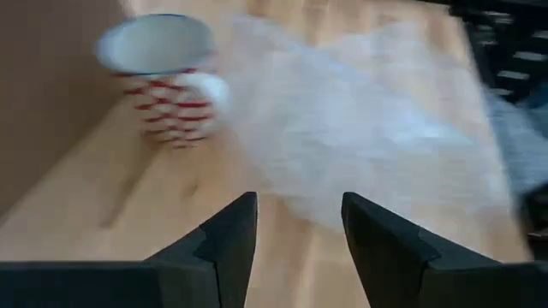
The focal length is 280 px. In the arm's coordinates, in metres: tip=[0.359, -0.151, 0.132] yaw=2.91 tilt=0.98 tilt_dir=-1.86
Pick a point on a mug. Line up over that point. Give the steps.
Mug: at (157, 48)
Spot straight below the gripper: (276, 281)
Error right in the picture ≈ -0.113 m
Error up in the picture ≈ 0.175 m
Picture right, in the arm's axes = (cos(yaw), sin(yaw)) = (cos(2.91), sin(2.91)) = (-0.973, 0.230)
Picture up, in the arm's axes = (-sin(yaw), cos(yaw)) = (-0.230, -0.973)
Move = error right × picture right + error up × picture up = -0.113 × (-0.973, 0.230) + 0.175 × (-0.230, -0.973) = (0.070, -0.196) m
New position = tip + move = (0.359, -0.151) + (0.070, -0.196) = (0.429, -0.347) m
Length of the move = √(0.070² + (-0.196)²) = 0.208 m
Lined up already (within 0.02 m)? 0.208 ≥ 0.02, so no
